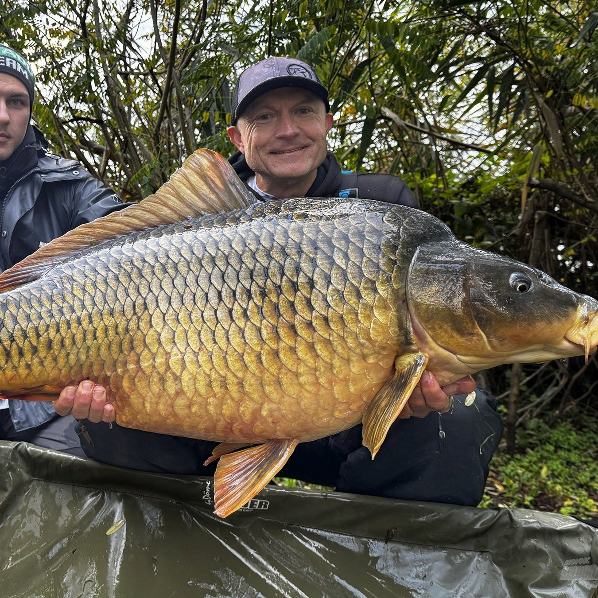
Who is nearer to the camera, the baseball cap at pixel 274,80 or pixel 289,431?
=> Pixel 289,431
I'm wondering how far the baseball cap at pixel 274,80 is from pixel 439,425. (in centimetres)
=> 71.8 cm
Tell me which of pixel 177,324 and pixel 439,425 sits nearer to the lens.
=> Pixel 177,324
What's the z-distance of pixel 28,426 from the camera, in centimetres?
=> 146.0 cm
